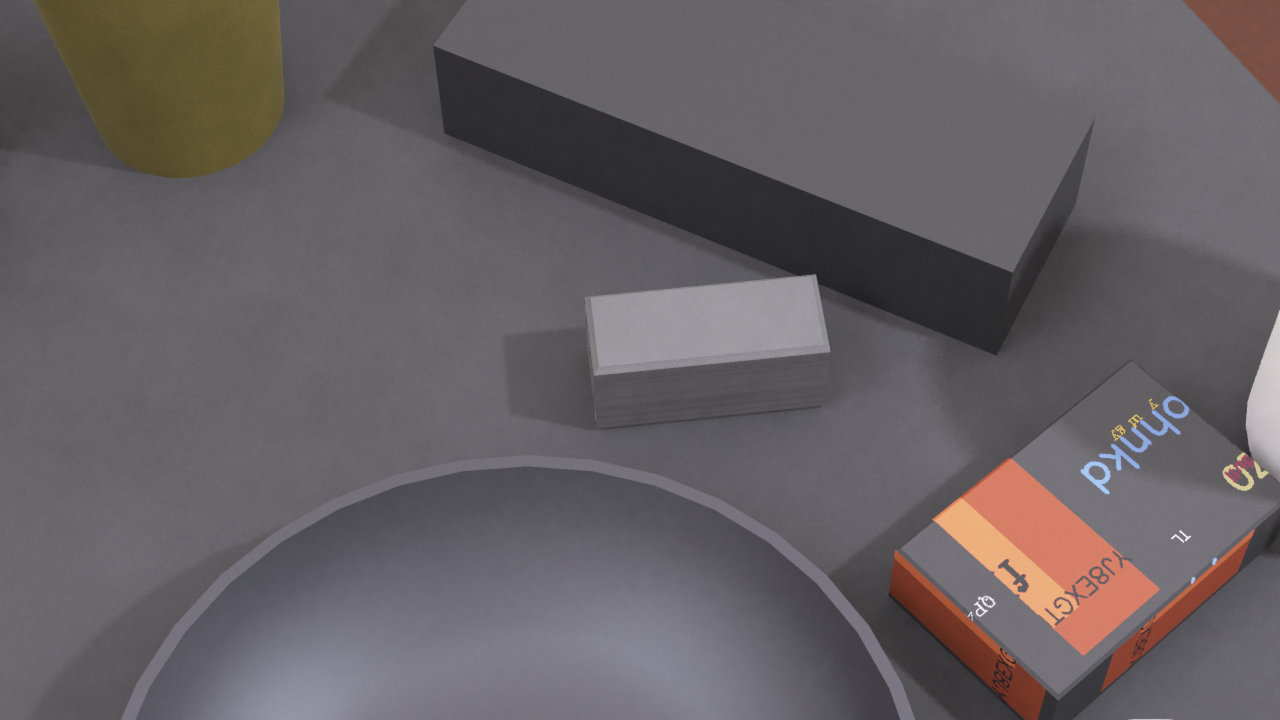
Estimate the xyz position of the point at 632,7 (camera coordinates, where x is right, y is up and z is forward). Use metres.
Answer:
(-0.002, 0.091, 0.613)

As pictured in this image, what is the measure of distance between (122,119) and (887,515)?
0.720 ft

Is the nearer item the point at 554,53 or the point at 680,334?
the point at 680,334

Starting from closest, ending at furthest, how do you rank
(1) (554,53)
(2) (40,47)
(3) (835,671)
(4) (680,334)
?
1. (3) (835,671)
2. (4) (680,334)
3. (1) (554,53)
4. (2) (40,47)

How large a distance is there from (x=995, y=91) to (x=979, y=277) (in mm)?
54

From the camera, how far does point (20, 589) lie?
1.836 feet

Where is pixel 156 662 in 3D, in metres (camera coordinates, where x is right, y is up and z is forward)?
(-0.104, -0.065, 0.511)

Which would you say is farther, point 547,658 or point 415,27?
point 415,27

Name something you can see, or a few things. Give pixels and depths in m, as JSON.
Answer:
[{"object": "block", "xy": [707, 351], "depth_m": 0.563}]

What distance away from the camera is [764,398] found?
1.896 ft

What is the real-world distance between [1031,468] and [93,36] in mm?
247

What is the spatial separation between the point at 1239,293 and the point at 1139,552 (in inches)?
3.91

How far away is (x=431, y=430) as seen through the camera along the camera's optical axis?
22.95 inches

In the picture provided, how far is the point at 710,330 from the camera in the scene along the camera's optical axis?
0.57 m

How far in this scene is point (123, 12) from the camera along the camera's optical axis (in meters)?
0.56

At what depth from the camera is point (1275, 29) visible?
166.6 centimetres

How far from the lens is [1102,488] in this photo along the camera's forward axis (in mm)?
544

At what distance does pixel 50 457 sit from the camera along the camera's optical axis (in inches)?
22.84
